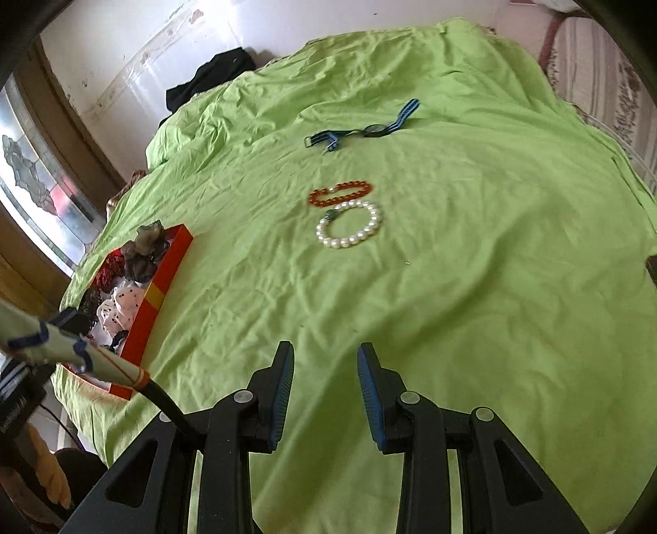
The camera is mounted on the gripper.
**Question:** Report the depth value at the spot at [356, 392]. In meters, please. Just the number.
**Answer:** 0.154

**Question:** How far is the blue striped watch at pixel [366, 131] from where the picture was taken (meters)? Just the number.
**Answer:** 0.376

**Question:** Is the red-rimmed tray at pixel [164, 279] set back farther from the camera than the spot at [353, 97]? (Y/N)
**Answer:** N

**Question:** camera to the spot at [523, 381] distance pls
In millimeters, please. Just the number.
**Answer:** 117

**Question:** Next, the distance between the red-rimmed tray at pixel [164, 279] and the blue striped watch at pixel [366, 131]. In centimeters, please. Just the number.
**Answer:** 39.4

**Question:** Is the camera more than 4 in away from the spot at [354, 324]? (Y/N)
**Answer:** Y

